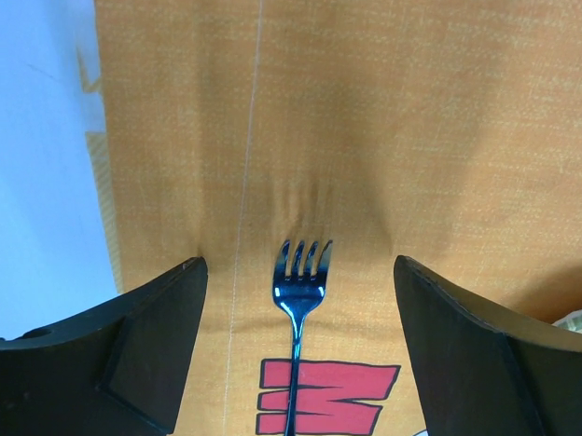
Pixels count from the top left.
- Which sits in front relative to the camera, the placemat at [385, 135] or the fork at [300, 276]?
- the placemat
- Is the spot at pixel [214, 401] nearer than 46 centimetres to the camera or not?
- yes
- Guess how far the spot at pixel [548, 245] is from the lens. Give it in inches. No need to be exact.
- 6 inches
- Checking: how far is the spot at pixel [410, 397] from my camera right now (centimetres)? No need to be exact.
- 21 centimetres
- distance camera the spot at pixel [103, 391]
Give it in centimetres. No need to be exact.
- 7 centimetres
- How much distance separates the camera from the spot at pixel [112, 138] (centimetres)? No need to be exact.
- 12 centimetres
